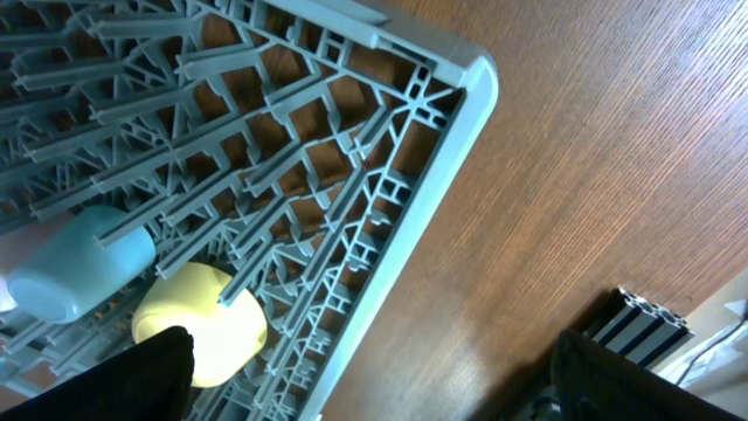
right or left: to end up in the horizontal centre of the frame, which way does the black metal frame bar near [649, 322] move? left
Which way do you shift the gripper sideways to widen the gap between it and the dishwasher rack near [444, 176]? left
To reach the black metal frame bar near [649, 322] in this image, which way should the dishwasher rack near [444, 176] go vertically? down
